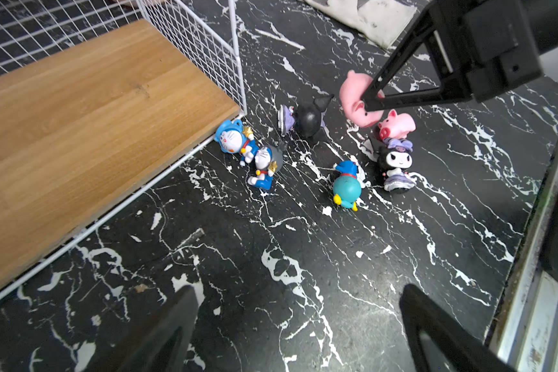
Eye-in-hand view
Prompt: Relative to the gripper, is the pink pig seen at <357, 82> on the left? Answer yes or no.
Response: no

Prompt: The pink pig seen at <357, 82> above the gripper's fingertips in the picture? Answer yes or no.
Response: yes

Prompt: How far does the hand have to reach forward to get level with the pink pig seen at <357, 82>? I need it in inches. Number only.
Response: 5.5

